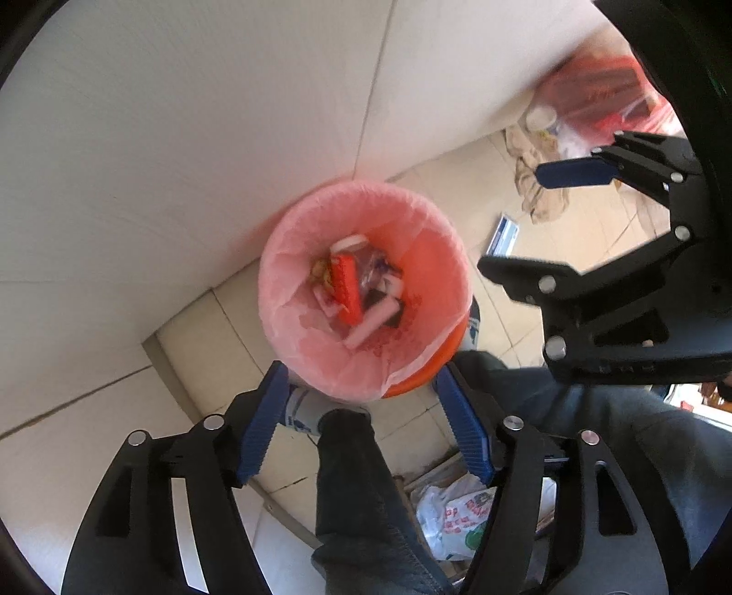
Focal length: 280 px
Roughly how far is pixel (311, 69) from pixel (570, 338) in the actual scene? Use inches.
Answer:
approximately 8.2 inches
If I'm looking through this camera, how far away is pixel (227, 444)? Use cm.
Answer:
approximately 6.9 centimeters
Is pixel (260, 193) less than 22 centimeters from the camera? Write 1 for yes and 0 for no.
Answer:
0
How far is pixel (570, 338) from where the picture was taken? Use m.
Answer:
approximately 0.071 meters
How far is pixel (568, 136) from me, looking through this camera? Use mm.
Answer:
approximately 316 millimeters
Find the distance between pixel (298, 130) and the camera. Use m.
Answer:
approximately 0.215 meters
